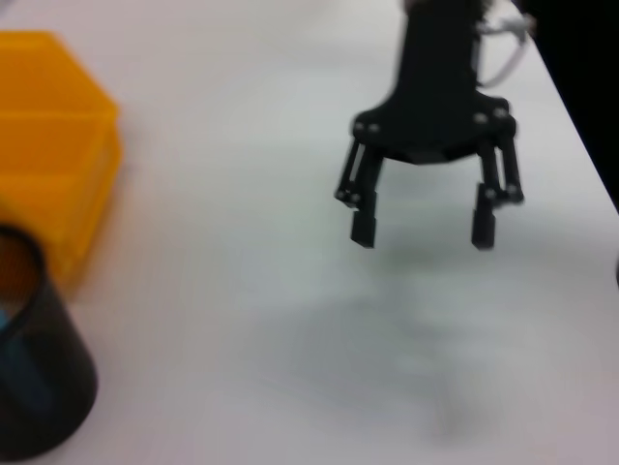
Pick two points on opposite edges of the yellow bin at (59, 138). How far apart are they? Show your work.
Actual size ≈ 16.6 cm
Opposite edges: (60, 43), (60, 279)
Size in pixels = 279 − 43 = 236 px
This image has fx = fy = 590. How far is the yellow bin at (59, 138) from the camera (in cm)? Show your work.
Depth = focal length × actual size / size in pixels = 590 × 16.6 / 236 = 41.5 cm
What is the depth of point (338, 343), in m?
0.371
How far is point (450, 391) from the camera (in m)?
0.349
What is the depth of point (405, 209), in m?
0.457
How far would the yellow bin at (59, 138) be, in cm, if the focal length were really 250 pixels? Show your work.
Depth = focal length × actual size / size in pixels = 250 × 16.6 / 236 = 17.6 cm
